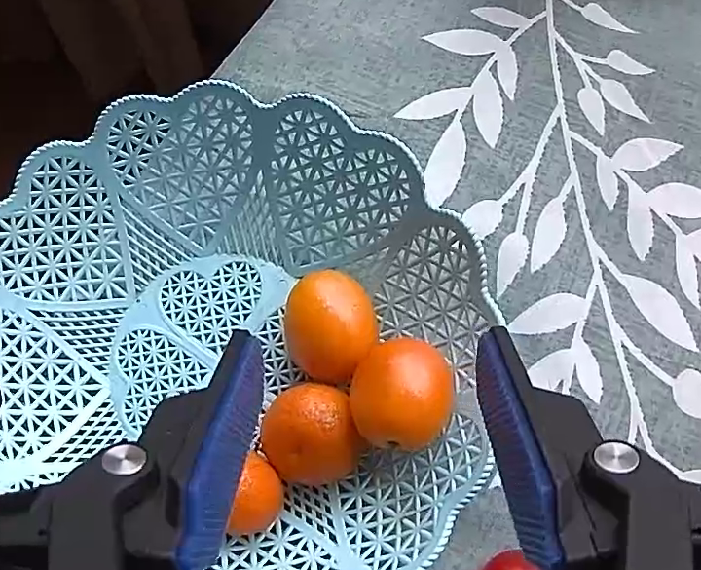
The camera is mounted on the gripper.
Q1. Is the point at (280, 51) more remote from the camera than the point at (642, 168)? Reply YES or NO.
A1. YES.

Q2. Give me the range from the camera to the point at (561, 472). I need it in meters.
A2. About 0.080 metres.

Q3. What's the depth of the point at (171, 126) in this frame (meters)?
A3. About 0.244 metres.

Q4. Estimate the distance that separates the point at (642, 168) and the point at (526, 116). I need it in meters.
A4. About 0.063 metres.

